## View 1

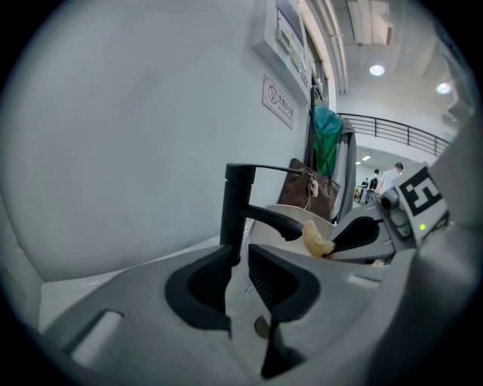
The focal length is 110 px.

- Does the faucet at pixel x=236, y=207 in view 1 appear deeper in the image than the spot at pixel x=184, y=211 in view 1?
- No
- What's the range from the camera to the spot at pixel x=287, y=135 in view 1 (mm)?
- 442 millimeters
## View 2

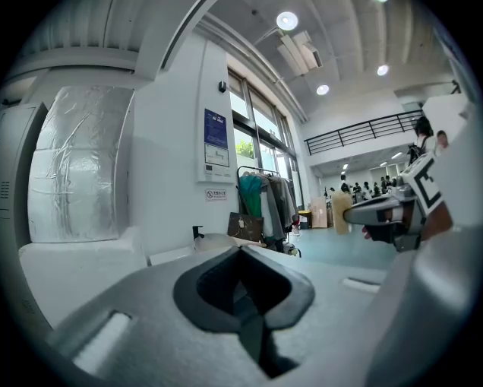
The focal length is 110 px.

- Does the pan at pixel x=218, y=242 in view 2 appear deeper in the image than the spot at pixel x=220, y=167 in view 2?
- No
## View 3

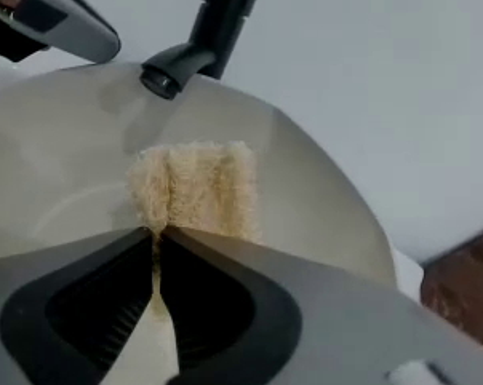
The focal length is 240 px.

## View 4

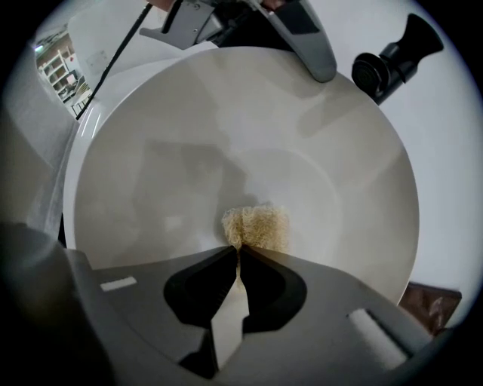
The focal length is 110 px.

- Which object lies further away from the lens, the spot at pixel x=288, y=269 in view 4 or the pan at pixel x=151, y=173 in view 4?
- The pan at pixel x=151, y=173 in view 4
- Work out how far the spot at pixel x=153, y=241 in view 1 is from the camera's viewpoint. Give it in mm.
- 168 millimeters
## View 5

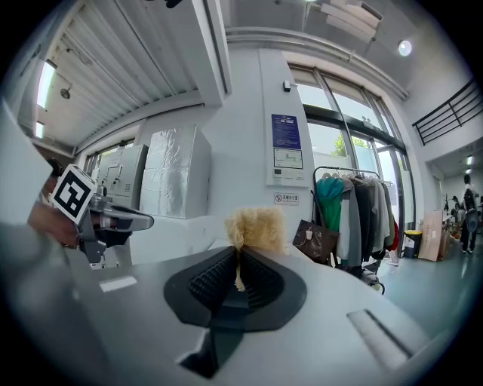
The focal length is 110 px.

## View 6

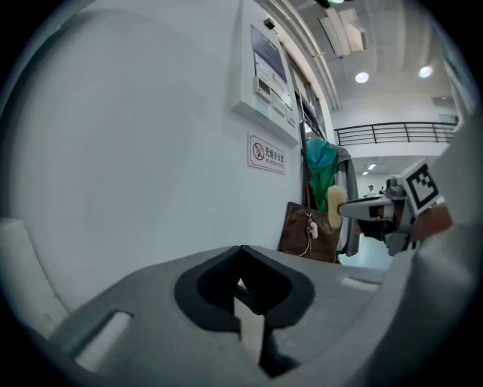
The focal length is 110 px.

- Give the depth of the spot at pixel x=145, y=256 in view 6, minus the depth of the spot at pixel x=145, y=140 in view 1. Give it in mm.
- 40 millimeters
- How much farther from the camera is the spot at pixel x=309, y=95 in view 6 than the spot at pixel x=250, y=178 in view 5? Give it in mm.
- 1312 millimeters
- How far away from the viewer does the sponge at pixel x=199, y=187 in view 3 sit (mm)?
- 124 millimeters
